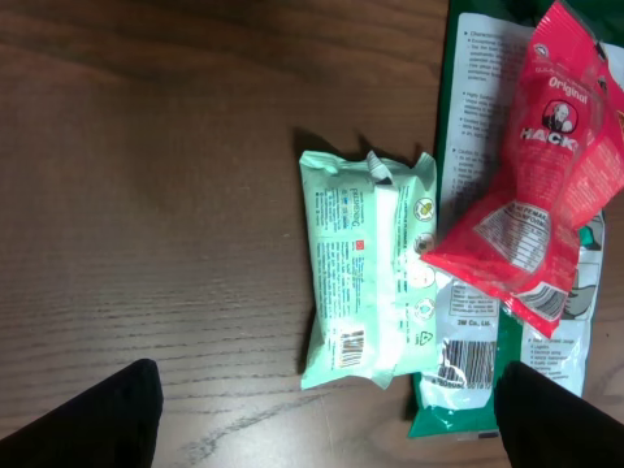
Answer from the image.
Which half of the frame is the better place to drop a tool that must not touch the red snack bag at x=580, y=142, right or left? left
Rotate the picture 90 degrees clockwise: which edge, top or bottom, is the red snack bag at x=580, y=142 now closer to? bottom
